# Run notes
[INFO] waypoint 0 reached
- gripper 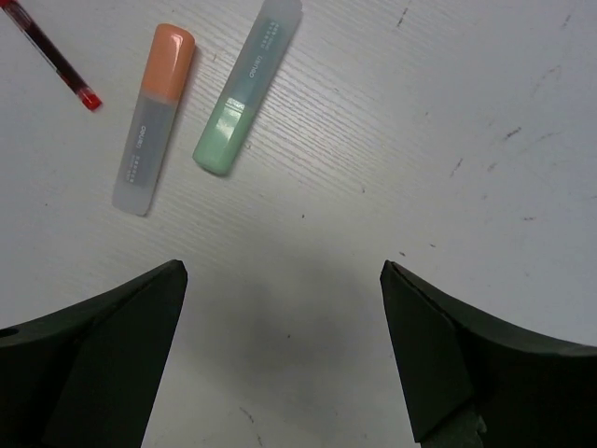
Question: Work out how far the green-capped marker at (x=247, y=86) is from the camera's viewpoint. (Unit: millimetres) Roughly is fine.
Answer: 224 mm

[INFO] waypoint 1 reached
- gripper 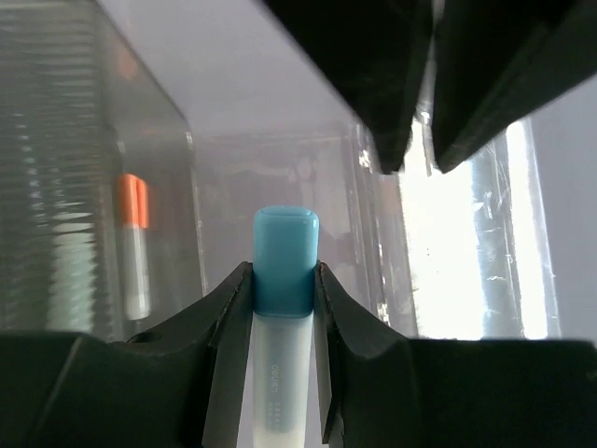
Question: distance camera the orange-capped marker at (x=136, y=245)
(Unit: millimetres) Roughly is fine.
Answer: 305 mm

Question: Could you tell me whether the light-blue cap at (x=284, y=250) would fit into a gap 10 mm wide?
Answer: no

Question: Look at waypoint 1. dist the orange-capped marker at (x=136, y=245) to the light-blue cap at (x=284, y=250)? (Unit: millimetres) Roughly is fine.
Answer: 219 mm

